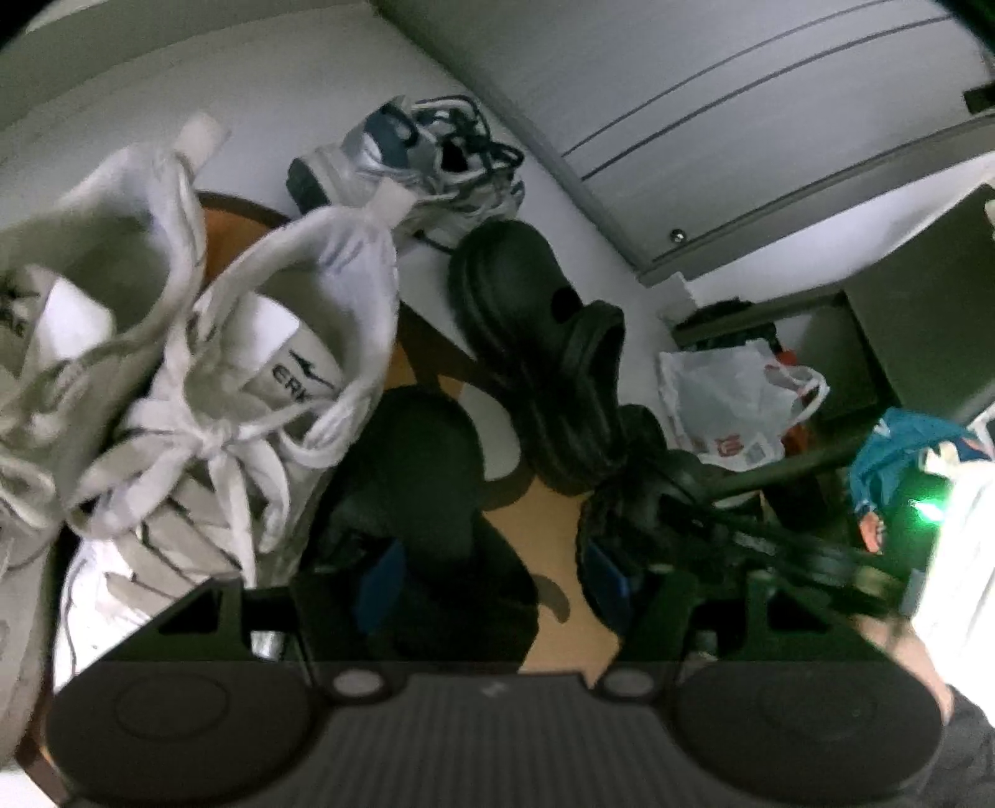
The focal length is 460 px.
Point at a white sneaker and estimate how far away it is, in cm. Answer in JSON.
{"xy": [212, 481], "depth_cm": 11.7}
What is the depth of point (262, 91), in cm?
28.8
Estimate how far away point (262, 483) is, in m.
0.13
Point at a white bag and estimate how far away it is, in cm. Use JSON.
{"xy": [731, 402], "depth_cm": 62.5}
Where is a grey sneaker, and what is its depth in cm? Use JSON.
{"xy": [436, 146], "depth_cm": 24.3}
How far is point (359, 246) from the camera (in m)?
0.18
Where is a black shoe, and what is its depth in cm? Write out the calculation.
Pixel: (554, 348)
Edges: (497, 377), (621, 312)
Apparent size = √((621 − 497)² + (377 − 312)²) = 140 px
Actual size ≈ 11.9 cm
Depth = focal length × actual size / apparent size = 460 × 11.9 / 140 = 39.1 cm
